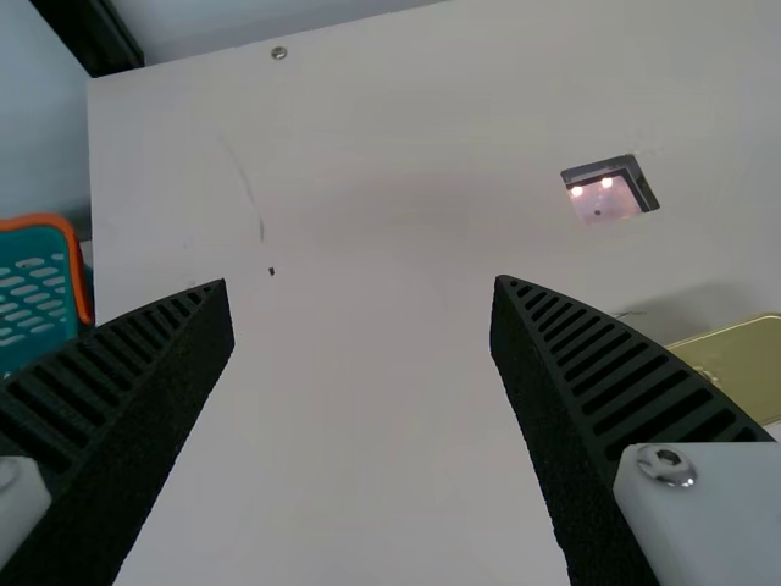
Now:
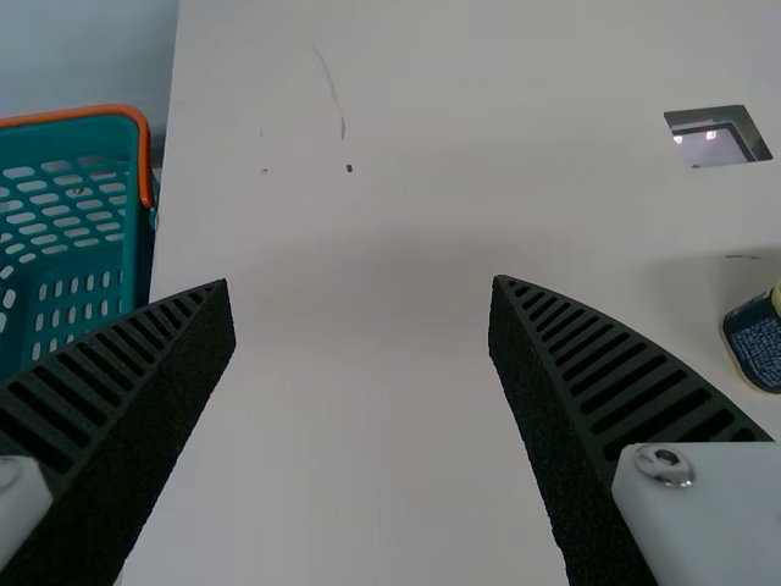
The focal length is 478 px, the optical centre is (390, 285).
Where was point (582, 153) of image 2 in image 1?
[488, 223]
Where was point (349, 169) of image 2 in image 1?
[272, 271]
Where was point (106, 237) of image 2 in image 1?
[61, 320]
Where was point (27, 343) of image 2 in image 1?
hidden
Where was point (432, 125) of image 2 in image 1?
[345, 211]
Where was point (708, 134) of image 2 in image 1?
[604, 183]
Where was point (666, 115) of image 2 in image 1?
[563, 173]
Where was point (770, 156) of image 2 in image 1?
[658, 206]
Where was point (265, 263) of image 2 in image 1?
hidden
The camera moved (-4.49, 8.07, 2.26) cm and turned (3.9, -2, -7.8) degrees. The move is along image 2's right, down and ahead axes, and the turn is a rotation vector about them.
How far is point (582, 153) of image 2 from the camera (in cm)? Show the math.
Match in image 1: (488, 223)
Lens distortion: small
Without the rotation = (488, 223) rotated by (-3.9, 2, 7.8) degrees = (510, 270)
Parallax in y = 270 - 153 = 117 px
Pixels from centre = 270 - 285 = -15 px
Depth = (focal length × move down - pixels from centre × move ahead) / parallax = (478 × 8.07 - (-15) × 2.26) / 117 = (3857.46 - (-33.9)) / 117 = 3891.36 / 117 = 33.3 cm
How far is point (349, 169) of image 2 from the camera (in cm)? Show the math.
Match in image 1: (272, 271)
Lens distortion: small
Without the rotation = (272, 271) rotated by (-3.9, 2, 7.8) degrees = (290, 289)
Parallax in y = 289 - 169 = 120 px
Pixels from centre = 289 - 285 = 4 px
Depth = (focal length × move down - pixels from centre × move ahead) / parallax = (478 × 8.07 - 4 × 2.26) / 120 = (3857.46 - 9.04) / 120 = 3848.42 / 120 = 32.1 cm
